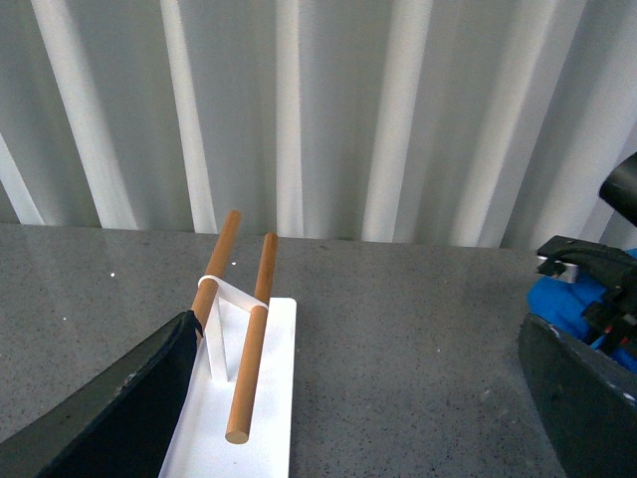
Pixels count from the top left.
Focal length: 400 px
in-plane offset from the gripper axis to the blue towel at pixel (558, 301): 23.4 centimeters to the right / 17.7 centimeters down.
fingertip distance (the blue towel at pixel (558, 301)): 37.7 centimeters.
